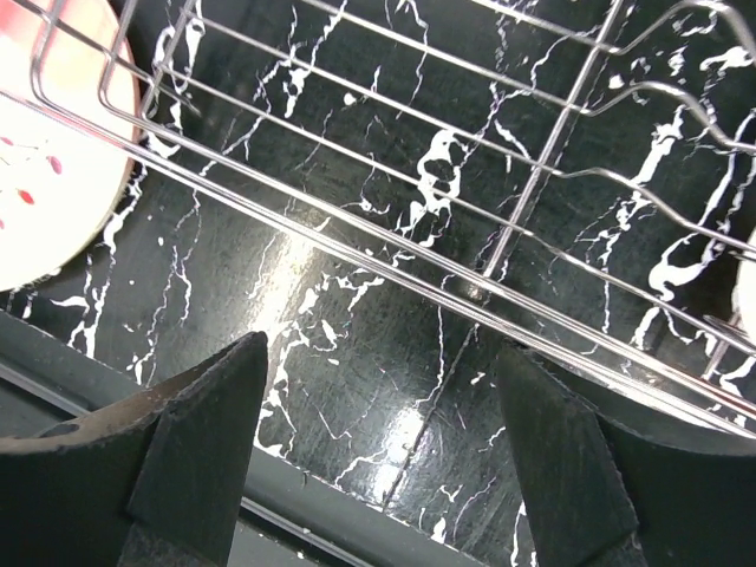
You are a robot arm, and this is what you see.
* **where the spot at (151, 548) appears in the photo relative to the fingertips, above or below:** below
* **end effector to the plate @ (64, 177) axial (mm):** 137
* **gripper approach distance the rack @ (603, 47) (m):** 0.160
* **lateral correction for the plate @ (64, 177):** left
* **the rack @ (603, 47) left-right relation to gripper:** right
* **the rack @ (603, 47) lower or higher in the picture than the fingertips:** higher
